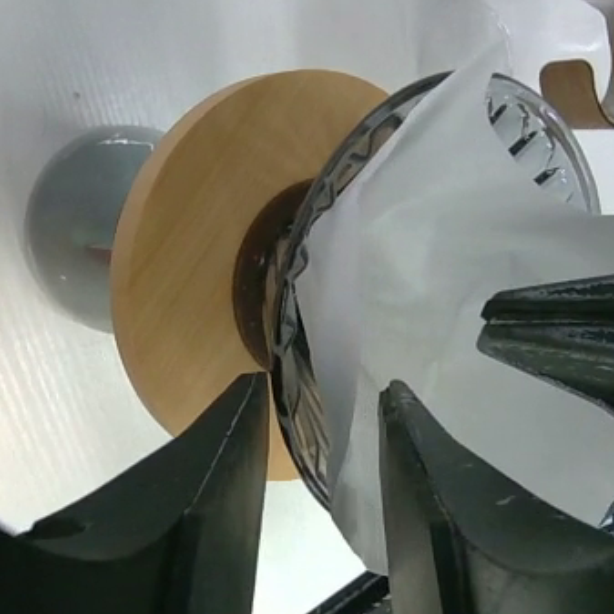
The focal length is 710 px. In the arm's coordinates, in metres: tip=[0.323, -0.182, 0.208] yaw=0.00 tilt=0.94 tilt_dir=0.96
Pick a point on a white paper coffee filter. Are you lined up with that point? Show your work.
White paper coffee filter: at (441, 225)
Spot straight below the gripper: (319, 398)
Error right in the picture ≈ 0.025 m
Error up in the picture ≈ 0.036 m
Picture right, in the arm's axes = (cos(yaw), sin(yaw)) = (cos(0.00), sin(0.00)) = (1.000, 0.000)
Picture up, in the arm's axes = (-sin(yaw), cos(yaw)) = (0.000, 1.000)
Move = error right * picture right + error up * picture up = 0.025 * (1.000, 0.000) + 0.036 * (0.000, 1.000) = (0.025, 0.036) m
Target = tip + move = (0.323, -0.182) + (0.025, 0.036) = (0.348, -0.146) m
Distance to move = sqrt(0.025^2 + 0.036^2) = 0.044 m
Lined up (within 0.02 m)? 0.044 >= 0.02, so no
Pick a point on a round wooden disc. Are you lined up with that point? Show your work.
Round wooden disc: at (259, 141)
Spot straight below the gripper: (319, 398)
Error right in the picture ≈ 0.014 m, ignoring height (the point only appears left of the landing spot because of the viewpoint)
Error up in the picture ≈ 0.056 m
Picture right, in the arm's axes = (cos(yaw), sin(yaw)) = (cos(0.00), sin(0.00)) = (1.000, 0.000)
Picture up, in the arm's axes = (-sin(yaw), cos(yaw)) = (0.000, 1.000)
Move = error right * picture right + error up * picture up = 0.014 * (1.000, 0.000) + 0.056 * (0.000, 1.000) = (0.014, 0.056) m
Target = tip + move = (0.323, -0.182) + (0.014, 0.056) = (0.337, -0.126) m
Distance to move = sqrt(0.014^2 + 0.056^2) = 0.058 m
Lined up (within 0.02 m)? 0.058 >= 0.02, so no
